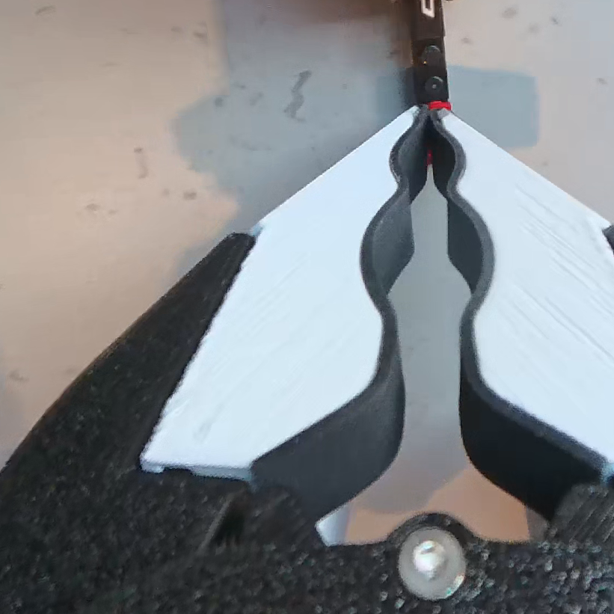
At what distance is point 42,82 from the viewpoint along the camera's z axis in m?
0.158

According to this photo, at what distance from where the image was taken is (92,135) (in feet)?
0.536

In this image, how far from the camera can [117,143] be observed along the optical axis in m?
0.164

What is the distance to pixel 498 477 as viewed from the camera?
0.257 ft

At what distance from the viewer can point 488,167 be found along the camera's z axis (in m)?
0.105

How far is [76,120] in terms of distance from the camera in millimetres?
162

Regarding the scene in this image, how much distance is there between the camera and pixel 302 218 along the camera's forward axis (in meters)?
0.100

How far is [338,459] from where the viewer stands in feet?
0.244

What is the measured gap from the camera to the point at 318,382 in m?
0.076

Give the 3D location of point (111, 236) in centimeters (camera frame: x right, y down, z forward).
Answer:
(-4.9, -2.2, 17.5)
